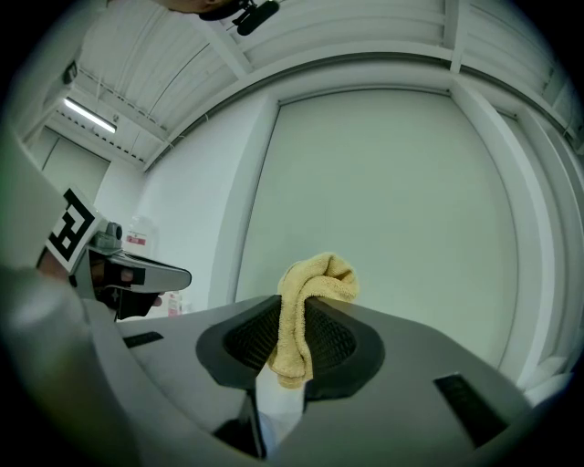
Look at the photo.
The estimated depth of the crumpled yellow cloth located at <310, 283> from the camera is 0.107 meters.
The spot at pixel <269, 254> and the spot at pixel <207, 283> sit about 0.331 meters from each other.
Along the depth axis, the spot at pixel <329, 164> lies beyond the spot at pixel <364, 270> by 0.158 meters.
